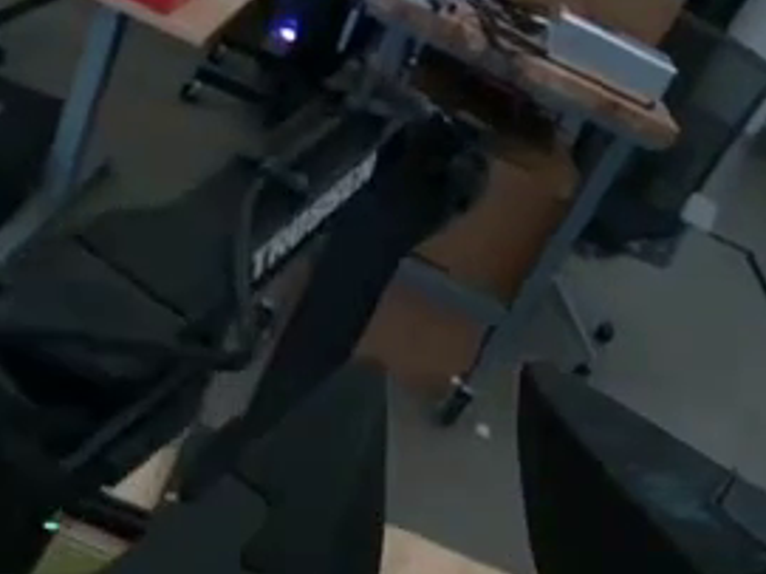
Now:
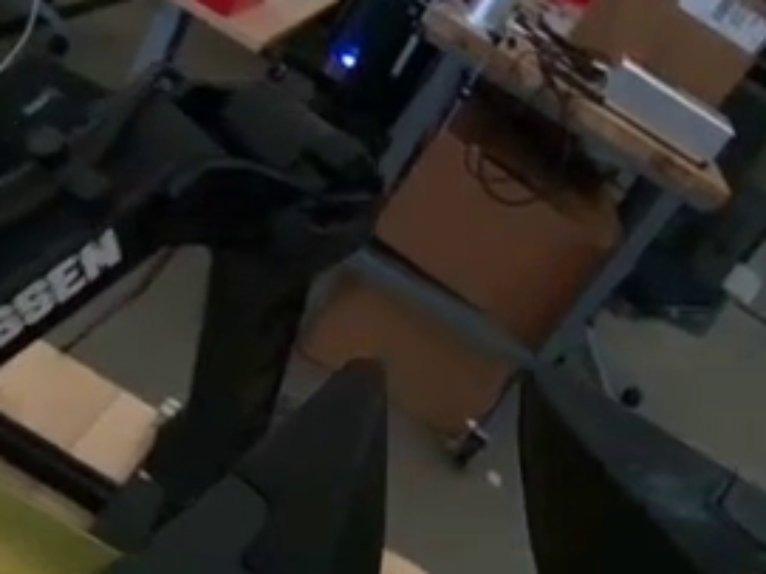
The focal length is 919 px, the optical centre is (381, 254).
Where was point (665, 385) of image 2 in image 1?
[635, 316]
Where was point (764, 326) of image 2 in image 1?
[724, 246]
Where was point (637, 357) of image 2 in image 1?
[605, 295]
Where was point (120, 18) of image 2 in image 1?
[52, 22]
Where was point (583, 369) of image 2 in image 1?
[556, 314]
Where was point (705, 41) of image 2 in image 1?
out of view
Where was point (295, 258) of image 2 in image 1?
moved
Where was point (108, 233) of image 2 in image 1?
moved
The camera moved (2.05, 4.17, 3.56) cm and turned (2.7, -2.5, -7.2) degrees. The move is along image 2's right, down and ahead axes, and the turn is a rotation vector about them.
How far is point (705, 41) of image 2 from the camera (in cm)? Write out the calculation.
In image 1: out of view, so can't triangulate
Depth ≈ 225.9 cm
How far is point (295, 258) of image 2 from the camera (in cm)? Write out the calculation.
In image 1: it moved, so can't triangulate
Depth ≈ 38.9 cm
